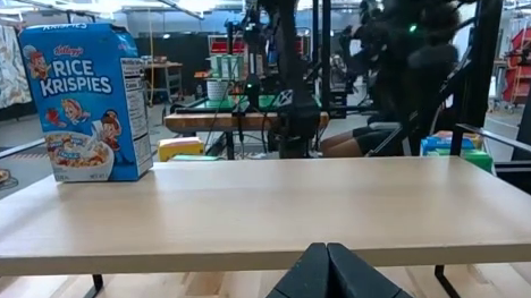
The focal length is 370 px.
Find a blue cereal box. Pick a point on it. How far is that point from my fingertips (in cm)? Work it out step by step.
Where the fingertips would meet: pixel (330, 260), depth ≈ 11.0 cm
Blue cereal box: pixel (81, 56), depth ≈ 27.9 cm
Forward = object depth - fingertip depth = 27.9 - 11.0 = 16.9 cm
Right of the fingertips ≈ -17.6 cm
Down from the fingertips ≈ -12.7 cm
Distance = √(forward² + right² + down²) = √(16.9² + (-17.6)² + (-12.7)²) = 27.5 cm
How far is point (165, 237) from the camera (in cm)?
21.5
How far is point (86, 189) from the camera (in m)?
0.30
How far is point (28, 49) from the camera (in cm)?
27.9
